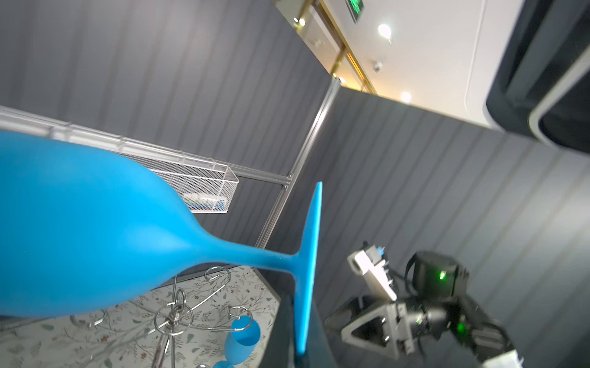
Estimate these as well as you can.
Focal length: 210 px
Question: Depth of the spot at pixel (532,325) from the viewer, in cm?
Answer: 53.6 centimeters

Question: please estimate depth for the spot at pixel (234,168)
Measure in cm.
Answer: 74.2 centimeters

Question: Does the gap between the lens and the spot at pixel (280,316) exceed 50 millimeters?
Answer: yes

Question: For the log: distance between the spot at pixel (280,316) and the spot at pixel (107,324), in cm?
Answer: 75.8 centimeters

